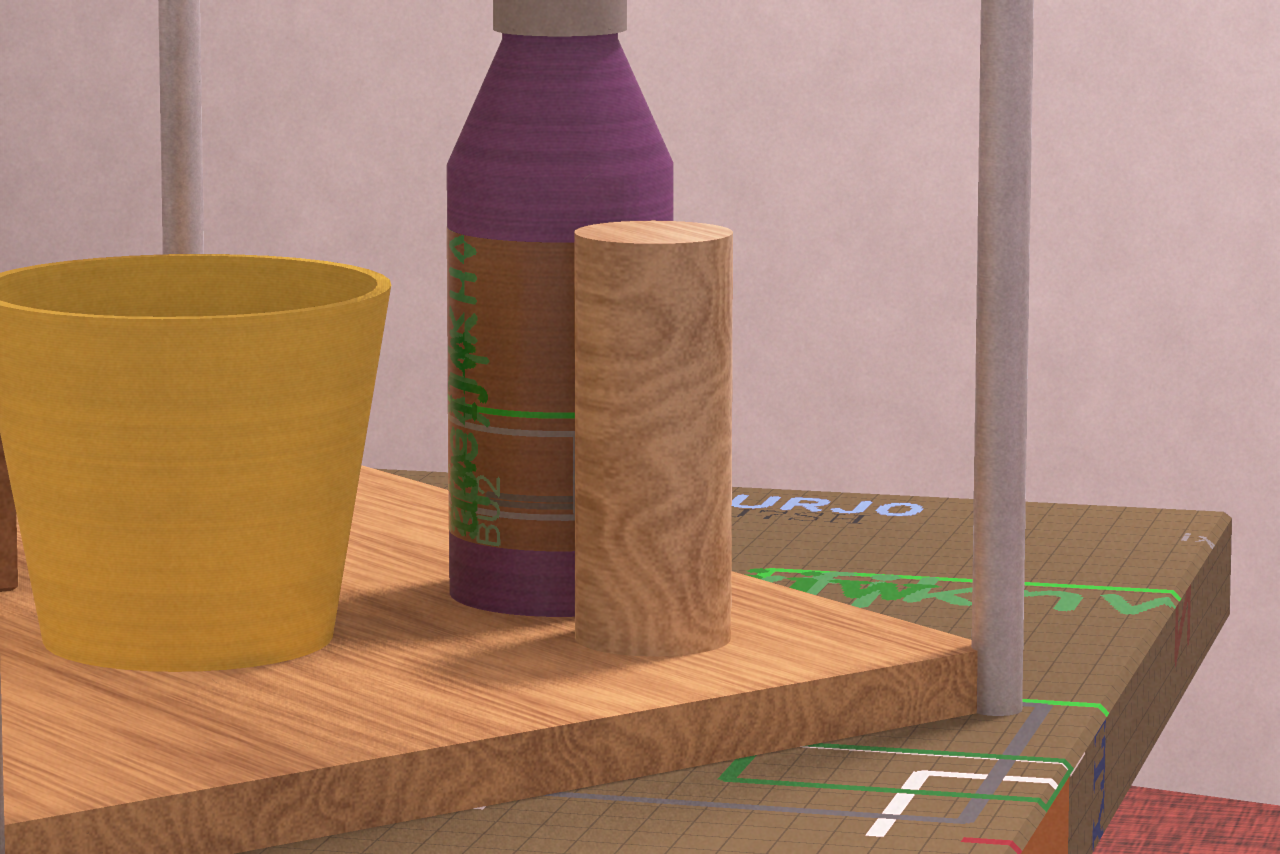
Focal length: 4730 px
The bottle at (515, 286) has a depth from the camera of 1.046 m.
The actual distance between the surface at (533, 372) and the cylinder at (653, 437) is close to 0.047 m.
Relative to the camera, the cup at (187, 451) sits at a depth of 0.990 m.
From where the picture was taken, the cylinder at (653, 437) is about 1.012 m away.
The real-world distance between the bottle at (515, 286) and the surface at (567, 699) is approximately 0.108 m.
